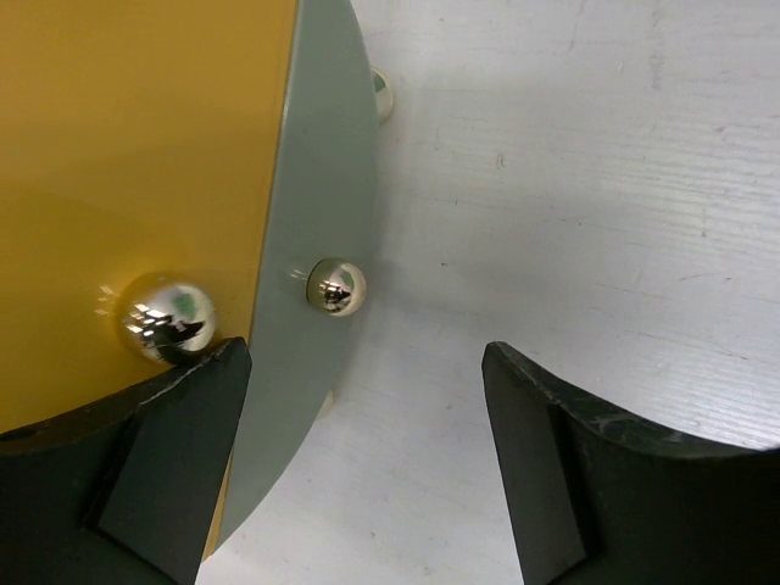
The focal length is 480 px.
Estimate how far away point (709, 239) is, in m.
0.182
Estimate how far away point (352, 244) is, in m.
0.201
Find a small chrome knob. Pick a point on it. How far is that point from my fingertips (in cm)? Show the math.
Where the fingertips would meet: at (363, 351), depth ~ 14.9 cm
Small chrome knob: at (336, 280), depth ~ 18.1 cm
Forward = object depth - fingertip depth = 18.1 - 14.9 = 3.2 cm
Right of the fingertips ~ -1.1 cm
Down from the fingertips ~ -2.3 cm
Total distance = sqrt(forward**2 + right**2 + down**2) = sqrt(3.2**2 + (-1.1)**2 + (-2.3)**2) = 4.1 cm
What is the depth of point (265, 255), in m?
0.155
